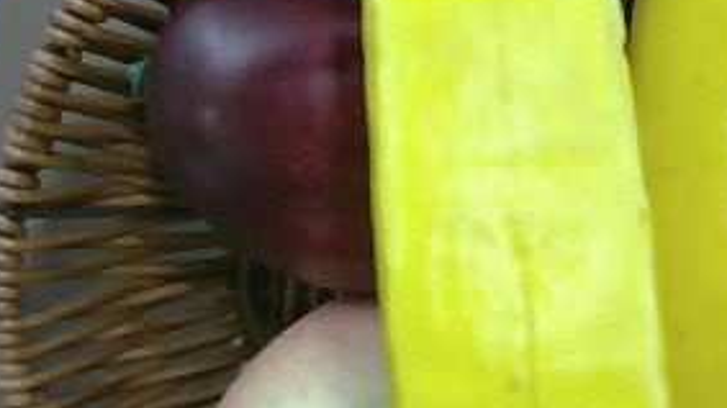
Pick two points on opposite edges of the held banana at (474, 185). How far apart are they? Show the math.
Physical size ~ 2.8 cm
Opposite edges: (373, 195), (641, 169)
Size in pixels = sqrt((641 - 373)**2 + (195 - 169)**2) = 269 px
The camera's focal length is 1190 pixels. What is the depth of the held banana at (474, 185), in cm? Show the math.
Depth = focal length * physical size / size in pixels = 1190 * 2.8 / 269 = 12.4 cm
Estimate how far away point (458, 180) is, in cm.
12.2
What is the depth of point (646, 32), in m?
0.192
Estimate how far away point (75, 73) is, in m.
0.231
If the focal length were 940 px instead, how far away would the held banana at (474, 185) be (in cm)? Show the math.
Depth = focal length * physical size / size in pixels = 940 * 2.8 / 269 = 9.8 cm
